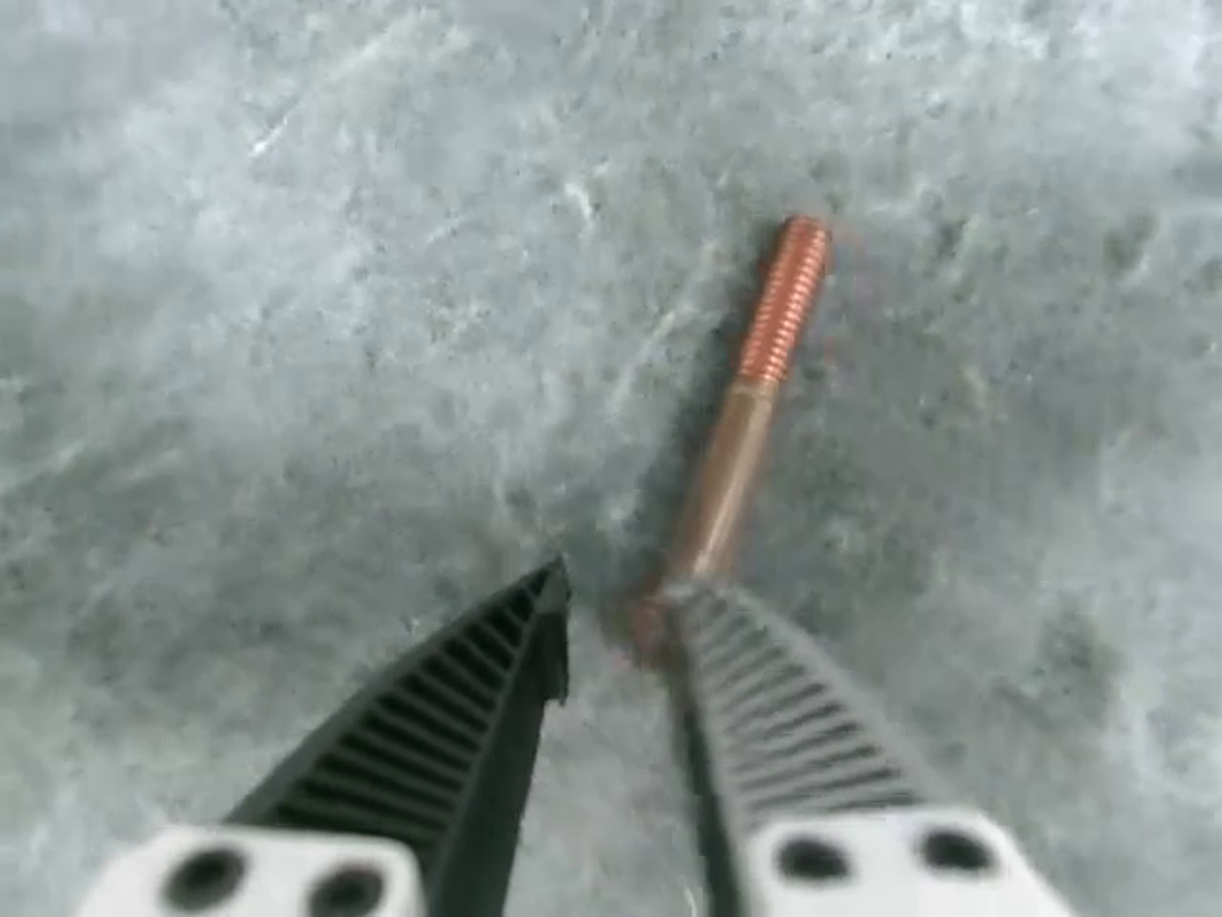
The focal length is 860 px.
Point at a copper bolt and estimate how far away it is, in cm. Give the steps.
Position in the image: (701, 549)
Opposite edges: (654, 658), (823, 223)
Size in the image = sqrt((823 - 654)^2 + (658 - 223)^2) = 467 px
Actual size: about 7.5 cm
Distance = focal length * actual size / size in the image = 860 * 7.5 / 467 = 13.8 cm
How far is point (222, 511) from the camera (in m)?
0.141
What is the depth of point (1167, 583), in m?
0.143
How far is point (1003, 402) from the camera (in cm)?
14.2
